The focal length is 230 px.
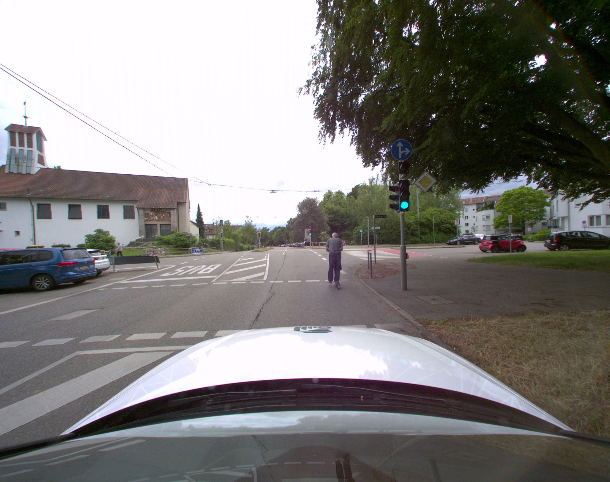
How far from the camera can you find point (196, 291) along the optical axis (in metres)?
7.09

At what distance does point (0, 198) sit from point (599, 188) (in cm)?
5898

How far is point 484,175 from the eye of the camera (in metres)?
11.7

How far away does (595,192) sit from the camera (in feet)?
33.1

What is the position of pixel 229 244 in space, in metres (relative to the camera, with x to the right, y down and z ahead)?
(-17.61, 1.03, 50.15)

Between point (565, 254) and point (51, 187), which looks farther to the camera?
point (51, 187)

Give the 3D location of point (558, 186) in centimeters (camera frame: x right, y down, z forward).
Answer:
(1274, -267, 1166)

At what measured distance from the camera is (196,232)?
6881cm

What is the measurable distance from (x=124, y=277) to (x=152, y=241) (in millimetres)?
23989

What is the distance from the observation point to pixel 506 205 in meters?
48.5

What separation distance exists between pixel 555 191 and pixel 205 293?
668 inches

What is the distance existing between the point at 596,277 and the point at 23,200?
55200 millimetres

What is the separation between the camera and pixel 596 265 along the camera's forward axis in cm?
798

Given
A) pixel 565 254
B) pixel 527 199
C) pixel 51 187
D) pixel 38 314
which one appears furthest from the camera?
pixel 527 199

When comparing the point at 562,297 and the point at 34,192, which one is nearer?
the point at 562,297

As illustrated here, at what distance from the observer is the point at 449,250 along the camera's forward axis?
2203 centimetres

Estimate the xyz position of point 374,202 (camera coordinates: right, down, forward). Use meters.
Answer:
(10.43, -5.90, 36.48)

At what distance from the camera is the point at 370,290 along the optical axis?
22.8ft

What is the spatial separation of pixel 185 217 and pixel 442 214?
43.9 metres

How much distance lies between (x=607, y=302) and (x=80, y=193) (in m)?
51.7

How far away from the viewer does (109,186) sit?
38072mm

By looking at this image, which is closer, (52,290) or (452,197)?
(52,290)

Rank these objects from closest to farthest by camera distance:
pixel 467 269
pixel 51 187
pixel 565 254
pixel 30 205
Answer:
pixel 467 269, pixel 565 254, pixel 30 205, pixel 51 187
